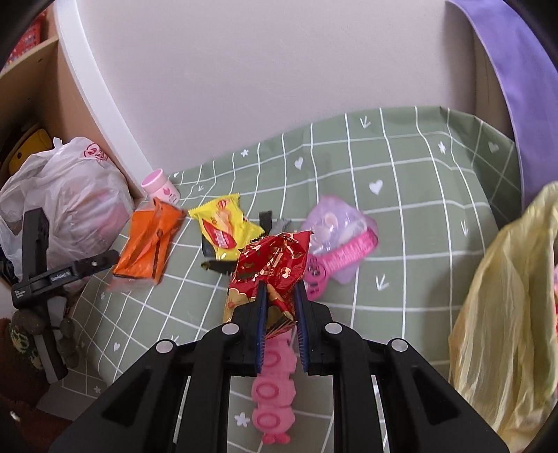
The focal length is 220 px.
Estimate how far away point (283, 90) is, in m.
0.246
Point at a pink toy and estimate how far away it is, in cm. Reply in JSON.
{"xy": [276, 383], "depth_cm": 12.9}
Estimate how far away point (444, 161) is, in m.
0.176
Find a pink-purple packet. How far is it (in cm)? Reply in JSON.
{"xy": [340, 240], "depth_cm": 20.1}
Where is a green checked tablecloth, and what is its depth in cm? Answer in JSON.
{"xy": [401, 174], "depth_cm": 19.2}
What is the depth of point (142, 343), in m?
0.197
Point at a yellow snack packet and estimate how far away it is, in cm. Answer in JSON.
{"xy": [225, 225], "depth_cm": 25.6}
